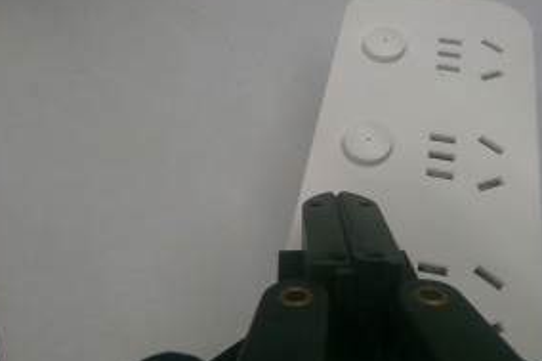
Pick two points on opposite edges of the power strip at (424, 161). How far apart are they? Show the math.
Physical size ≈ 6.5 cm
Edge pixels: (316, 135), (539, 189)
Apparent size = sqrt((539 - 316)^2 + (189 - 135)^2) = 229 px
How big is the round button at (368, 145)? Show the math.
Physical size ≈ 1.4 cm
Edge pixels: (344, 145), (392, 145)
Apparent size = 392 - 344 = 48 px
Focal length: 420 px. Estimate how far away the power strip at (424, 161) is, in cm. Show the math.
Depth = focal length * physical size / apparent size = 420 * 6.5 / 229 = 11.9 cm
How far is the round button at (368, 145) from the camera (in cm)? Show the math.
Depth = focal length * physical size / apparent size = 420 * 1.4 / 48 = 12.2 cm
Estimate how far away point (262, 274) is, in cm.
13.9
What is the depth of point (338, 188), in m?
0.112
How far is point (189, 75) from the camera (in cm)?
18.2
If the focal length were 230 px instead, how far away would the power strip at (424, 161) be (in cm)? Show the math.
Depth = focal length * physical size / apparent size = 230 * 6.5 / 229 = 6.5 cm
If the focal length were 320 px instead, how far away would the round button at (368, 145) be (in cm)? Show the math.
Depth = focal length * physical size / apparent size = 320 * 1.4 / 48 = 9.3 cm
